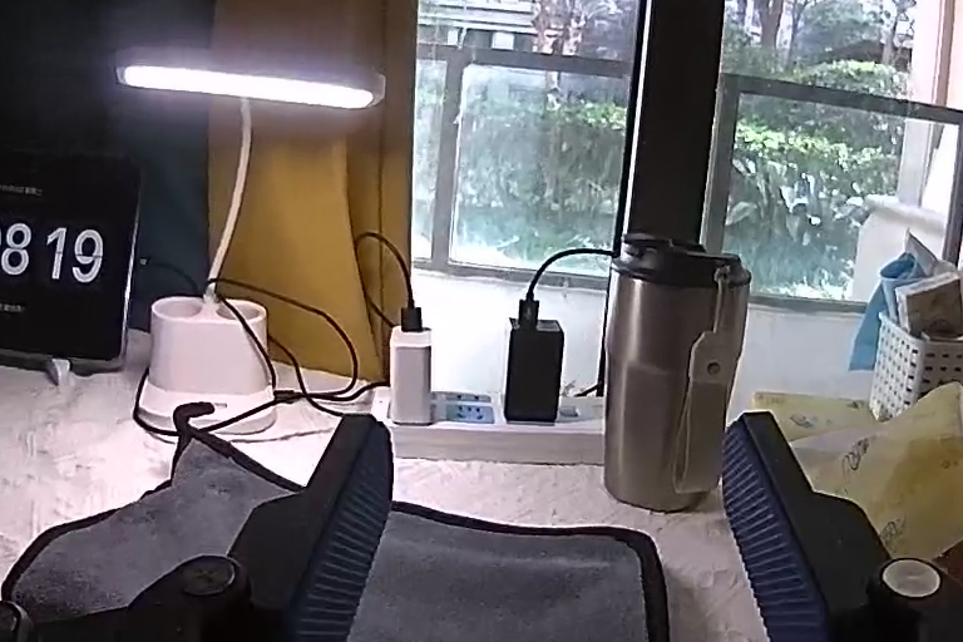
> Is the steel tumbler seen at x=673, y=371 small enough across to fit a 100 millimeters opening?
Yes
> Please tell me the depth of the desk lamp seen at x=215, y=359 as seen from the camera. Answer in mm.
533 millimeters
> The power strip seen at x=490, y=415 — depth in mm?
538 millimeters
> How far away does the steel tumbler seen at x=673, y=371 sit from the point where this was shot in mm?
447 millimeters
